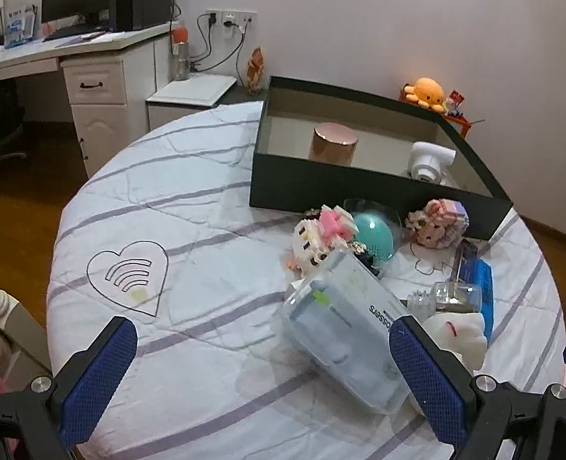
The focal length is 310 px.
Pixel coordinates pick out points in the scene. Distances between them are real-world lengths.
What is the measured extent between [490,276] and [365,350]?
17.8 centimetres

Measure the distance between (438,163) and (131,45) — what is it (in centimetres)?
108.3

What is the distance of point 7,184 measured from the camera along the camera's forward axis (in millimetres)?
1191

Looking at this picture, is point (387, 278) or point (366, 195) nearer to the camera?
point (387, 278)

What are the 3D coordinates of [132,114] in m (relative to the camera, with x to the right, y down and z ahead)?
(-0.576, -0.450, 1.022)

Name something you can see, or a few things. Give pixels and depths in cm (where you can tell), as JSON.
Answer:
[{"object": "dark open box", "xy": [346, 189], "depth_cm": 25.6}, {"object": "teal dome", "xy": [372, 235], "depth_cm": 23.3}, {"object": "low side table", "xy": [194, 90], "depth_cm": 117.9}, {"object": "clear plastic case", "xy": [342, 330]}, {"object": "round quilted table", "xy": [194, 301], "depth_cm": 19.2}, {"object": "glass bottle", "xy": [454, 295]}]

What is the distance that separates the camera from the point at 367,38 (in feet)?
3.783

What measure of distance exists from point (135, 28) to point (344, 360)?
4.289ft

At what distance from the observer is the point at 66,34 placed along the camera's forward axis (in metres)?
0.964

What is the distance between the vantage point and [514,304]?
0.229 m

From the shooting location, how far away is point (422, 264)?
252 millimetres

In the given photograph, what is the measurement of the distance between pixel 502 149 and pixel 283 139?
1655 mm

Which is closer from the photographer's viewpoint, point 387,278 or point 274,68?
point 387,278

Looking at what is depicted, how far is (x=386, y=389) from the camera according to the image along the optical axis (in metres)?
0.143

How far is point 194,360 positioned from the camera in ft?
0.533

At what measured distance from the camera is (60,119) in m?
1.572

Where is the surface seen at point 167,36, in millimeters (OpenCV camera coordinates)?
(-493, -858, 1085)

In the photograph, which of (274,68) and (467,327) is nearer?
(467,327)
